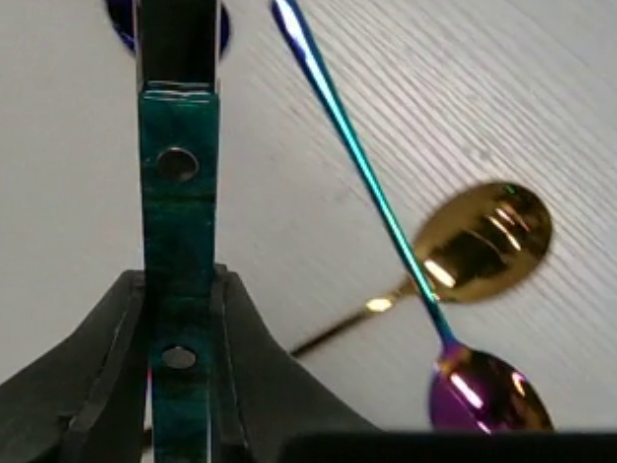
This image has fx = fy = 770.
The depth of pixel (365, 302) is 30.5 centimeters.
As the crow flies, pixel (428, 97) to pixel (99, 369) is 23.6 centimeters.
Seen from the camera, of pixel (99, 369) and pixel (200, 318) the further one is pixel (200, 318).
